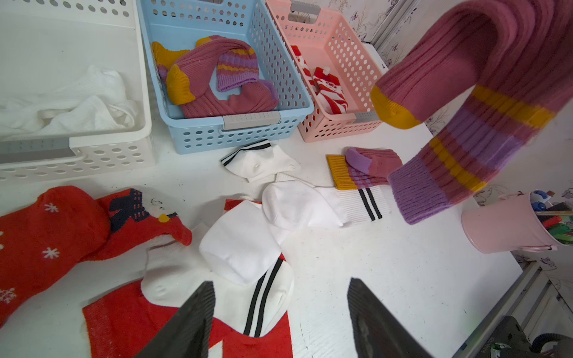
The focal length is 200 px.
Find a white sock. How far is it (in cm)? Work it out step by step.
Pixel: (239, 249)
Edge pixels: (217, 220), (267, 269)
Span in pixels = √((267 - 217)² + (269 - 220)²) = 70 px
Actual span ≈ 8.1 cm
Depth = focal length × actual span / span in pixels = 200 × 8.1 / 70 = 23.1 cm
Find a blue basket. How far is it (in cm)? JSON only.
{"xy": [176, 21], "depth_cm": 38.6}
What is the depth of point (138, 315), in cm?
20.3
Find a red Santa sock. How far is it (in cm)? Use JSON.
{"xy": [337, 106], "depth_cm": 39.1}
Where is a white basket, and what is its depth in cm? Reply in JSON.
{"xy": [60, 36], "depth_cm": 30.5}
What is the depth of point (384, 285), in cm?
32.2
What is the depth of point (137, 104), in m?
0.300
